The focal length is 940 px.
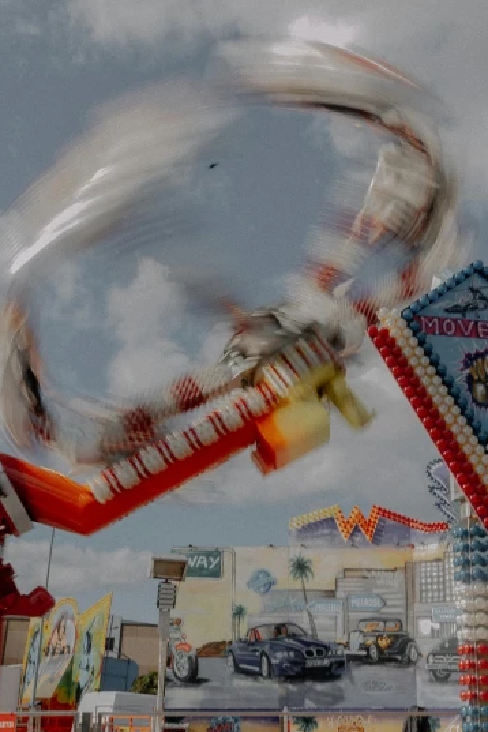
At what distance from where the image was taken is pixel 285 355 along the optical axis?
48.9 feet

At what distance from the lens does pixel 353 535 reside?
46.9m

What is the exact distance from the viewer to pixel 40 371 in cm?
1425

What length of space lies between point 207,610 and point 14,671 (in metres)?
11.9

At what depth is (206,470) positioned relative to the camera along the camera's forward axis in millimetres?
16117

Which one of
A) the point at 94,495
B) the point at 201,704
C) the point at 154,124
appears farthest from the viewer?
the point at 201,704

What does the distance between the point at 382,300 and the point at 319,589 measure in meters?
29.8

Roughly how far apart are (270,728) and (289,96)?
3386cm

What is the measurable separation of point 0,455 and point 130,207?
7.77 meters

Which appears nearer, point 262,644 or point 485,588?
point 485,588

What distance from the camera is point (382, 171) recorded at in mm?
12905

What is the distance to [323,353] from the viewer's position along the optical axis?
14775 millimetres

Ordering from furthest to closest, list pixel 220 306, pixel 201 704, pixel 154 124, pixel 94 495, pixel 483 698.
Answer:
pixel 201 704 > pixel 94 495 > pixel 220 306 > pixel 154 124 > pixel 483 698

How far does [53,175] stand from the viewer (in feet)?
40.0

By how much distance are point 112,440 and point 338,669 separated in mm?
27267

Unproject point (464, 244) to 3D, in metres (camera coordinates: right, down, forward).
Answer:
(3.11, -1.72, 13.51)

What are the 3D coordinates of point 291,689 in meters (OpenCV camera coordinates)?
(1.97, 13.56, 39.17)

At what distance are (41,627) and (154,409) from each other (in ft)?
64.1

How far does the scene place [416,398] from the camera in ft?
28.4

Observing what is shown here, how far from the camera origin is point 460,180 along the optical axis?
13127 mm

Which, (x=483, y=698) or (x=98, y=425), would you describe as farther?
(x=98, y=425)

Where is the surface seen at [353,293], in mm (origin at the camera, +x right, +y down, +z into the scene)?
(1622, -1069, 14033)

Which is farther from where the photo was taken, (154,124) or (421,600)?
(421,600)
